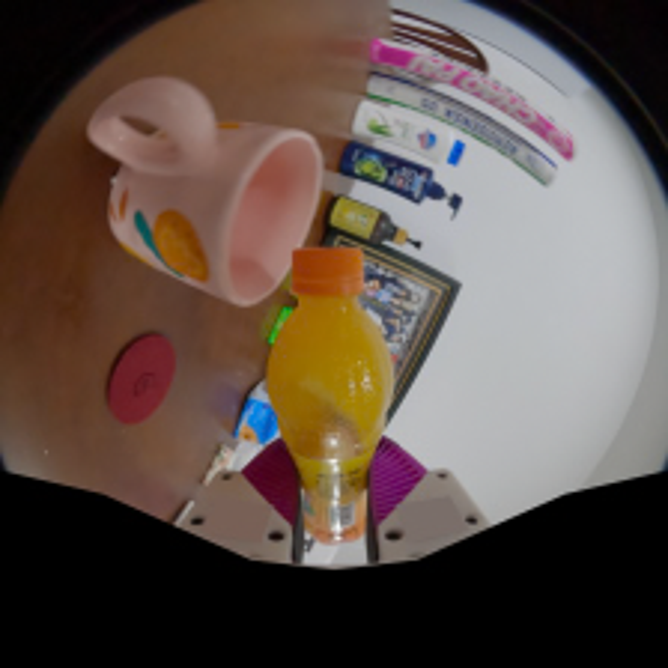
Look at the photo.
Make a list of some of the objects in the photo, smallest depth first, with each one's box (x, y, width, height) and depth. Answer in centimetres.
red round coaster: [107, 334, 69, 89], 17.2 cm
white tube: [352, 101, 101, 63], 35.3 cm
dark blue pump bottle: [340, 140, 107, 63], 40.9 cm
blue white packet: [233, 382, 47, 65], 54.2 cm
framed photo: [322, 230, 140, 190], 62.8 cm

